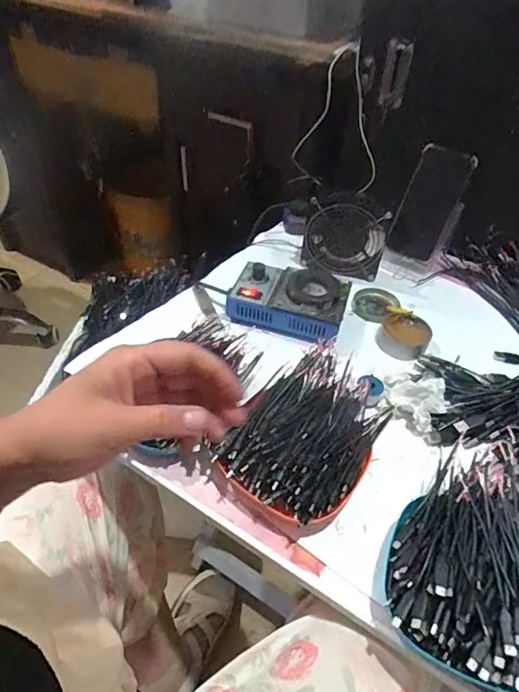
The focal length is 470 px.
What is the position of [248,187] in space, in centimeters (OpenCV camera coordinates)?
(-2.1, -32.1, 95.2)

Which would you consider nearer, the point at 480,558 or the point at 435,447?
the point at 480,558

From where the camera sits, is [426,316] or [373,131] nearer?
[426,316]

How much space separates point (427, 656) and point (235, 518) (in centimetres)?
18.6

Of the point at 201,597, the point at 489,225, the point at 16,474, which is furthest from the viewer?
the point at 201,597

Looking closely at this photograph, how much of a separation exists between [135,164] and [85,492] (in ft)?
2.88

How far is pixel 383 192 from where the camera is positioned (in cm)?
75.8

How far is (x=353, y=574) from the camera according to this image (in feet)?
1.34

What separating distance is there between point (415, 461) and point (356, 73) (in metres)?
0.57

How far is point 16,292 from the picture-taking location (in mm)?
1418

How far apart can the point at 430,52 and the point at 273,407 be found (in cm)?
57.3

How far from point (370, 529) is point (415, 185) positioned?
539 millimetres

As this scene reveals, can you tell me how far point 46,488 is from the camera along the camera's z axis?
523 millimetres

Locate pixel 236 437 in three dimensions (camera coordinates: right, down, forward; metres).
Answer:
(-0.022, 0.086, 0.442)

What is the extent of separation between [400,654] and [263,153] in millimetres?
767

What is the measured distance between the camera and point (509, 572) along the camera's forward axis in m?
0.36

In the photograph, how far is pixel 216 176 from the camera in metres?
1.01

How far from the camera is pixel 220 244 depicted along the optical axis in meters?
1.08

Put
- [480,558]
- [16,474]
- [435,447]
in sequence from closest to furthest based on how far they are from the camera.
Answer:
1. [16,474]
2. [480,558]
3. [435,447]

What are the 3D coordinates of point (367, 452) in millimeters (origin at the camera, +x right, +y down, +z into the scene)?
(107, 106, 466)

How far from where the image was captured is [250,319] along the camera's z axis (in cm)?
61.5

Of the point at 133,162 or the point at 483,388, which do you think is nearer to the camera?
the point at 483,388

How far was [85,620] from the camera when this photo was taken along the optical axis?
44.8cm
